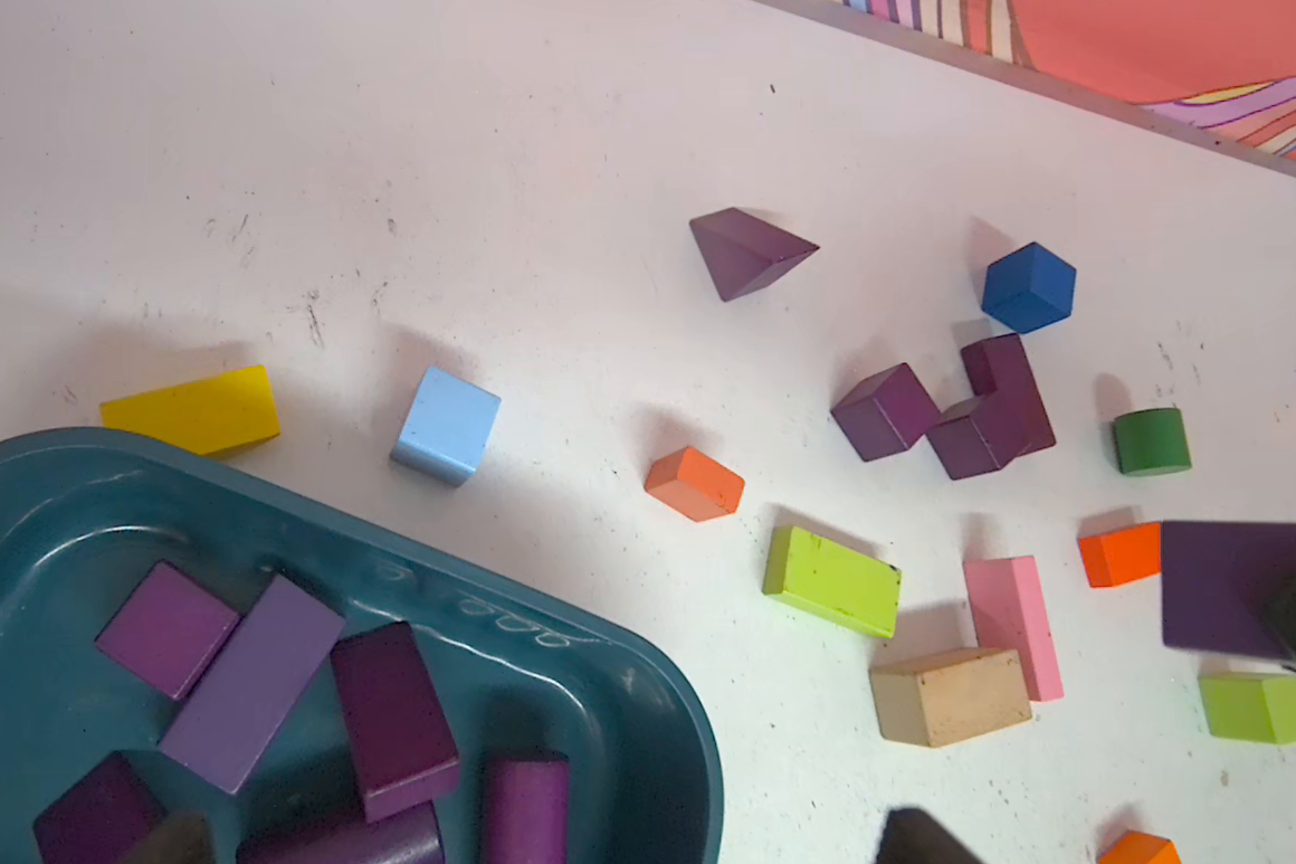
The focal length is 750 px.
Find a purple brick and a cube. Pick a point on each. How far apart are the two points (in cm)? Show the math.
Purple brick: pixel (231, 715), depth ~ 23.9 cm
Cube: pixel (447, 427), depth ~ 27.2 cm
Offset in the image plane ~ 10.8 cm
Depth offset = 27.2 - 23.9 = 3.3 cm
Distance = sqrt(offset in the image plane**2 + depth offset**2) = sqrt(10.8**2 + 3.3**2) = 11.3 cm
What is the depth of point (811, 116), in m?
0.408
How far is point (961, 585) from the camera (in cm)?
37.0
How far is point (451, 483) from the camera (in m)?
0.291
